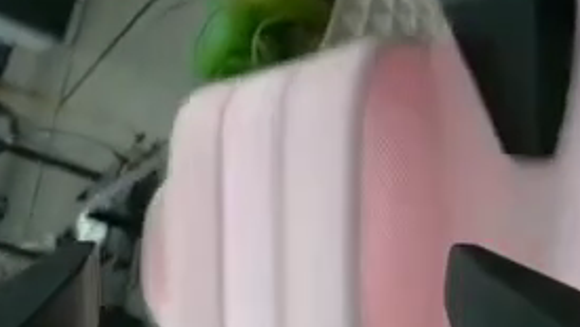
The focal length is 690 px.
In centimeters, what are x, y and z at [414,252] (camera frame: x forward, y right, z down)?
(15.0, 2.6, 1.9)

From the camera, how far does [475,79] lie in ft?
0.49

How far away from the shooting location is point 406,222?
0.492 feet

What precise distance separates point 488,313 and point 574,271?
0.05 meters

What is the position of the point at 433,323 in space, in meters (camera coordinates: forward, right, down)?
(0.150, 0.030, 0.034)

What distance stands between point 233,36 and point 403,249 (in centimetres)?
25.9

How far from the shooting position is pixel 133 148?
351.2 centimetres

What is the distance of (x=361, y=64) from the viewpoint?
152mm

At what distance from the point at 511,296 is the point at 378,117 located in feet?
0.22

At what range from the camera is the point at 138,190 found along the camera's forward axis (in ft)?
10.71

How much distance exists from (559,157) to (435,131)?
1.00 inches

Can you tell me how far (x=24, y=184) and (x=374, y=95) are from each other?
4166 millimetres

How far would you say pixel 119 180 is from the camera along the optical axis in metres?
3.36

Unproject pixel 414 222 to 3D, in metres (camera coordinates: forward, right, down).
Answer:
(0.150, 0.026, 0.013)

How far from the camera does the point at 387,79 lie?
0.498 ft

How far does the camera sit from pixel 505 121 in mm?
147

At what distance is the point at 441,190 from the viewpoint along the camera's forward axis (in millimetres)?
153
